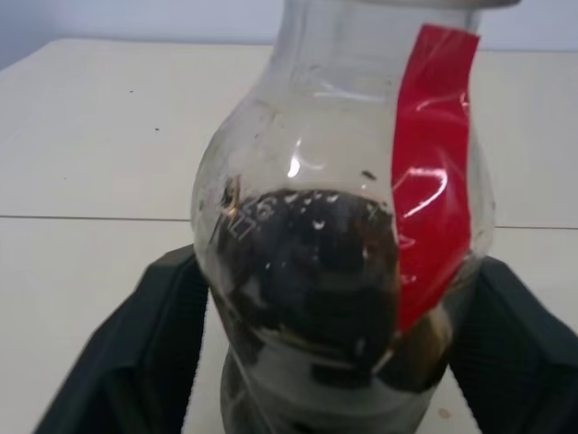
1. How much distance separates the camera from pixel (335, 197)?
8.1 cm.
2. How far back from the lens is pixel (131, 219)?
22.0 cm.
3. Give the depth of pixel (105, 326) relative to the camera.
6.1 cm.
